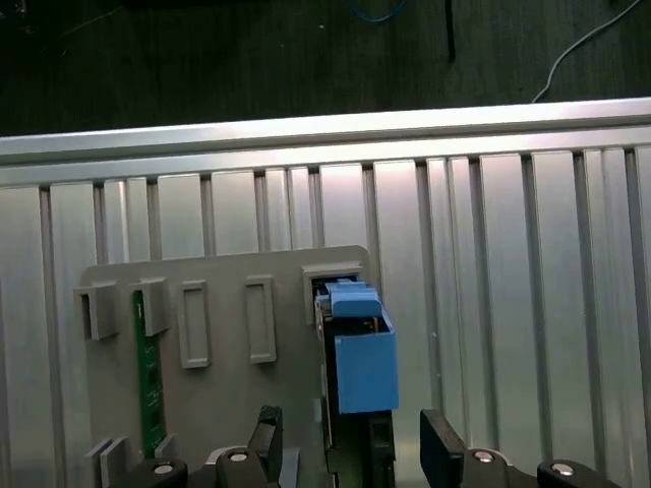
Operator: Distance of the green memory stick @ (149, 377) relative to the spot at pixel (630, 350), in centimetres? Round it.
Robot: 35 centimeters
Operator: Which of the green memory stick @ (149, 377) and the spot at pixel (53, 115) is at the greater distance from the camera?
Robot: The spot at pixel (53, 115)
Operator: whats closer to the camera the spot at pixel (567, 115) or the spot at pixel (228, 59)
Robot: The spot at pixel (567, 115)
